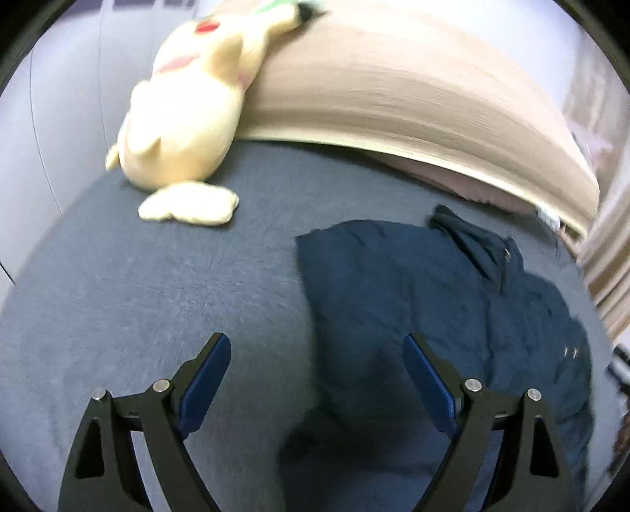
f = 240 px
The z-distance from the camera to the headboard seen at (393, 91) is 12.9 in.
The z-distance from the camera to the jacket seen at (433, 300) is 8.5 in.
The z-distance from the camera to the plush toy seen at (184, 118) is 8.5 in.
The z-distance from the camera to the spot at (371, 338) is 7.0 in.
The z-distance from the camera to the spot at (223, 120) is 9.5 in.
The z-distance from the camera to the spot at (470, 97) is 11.6 in.
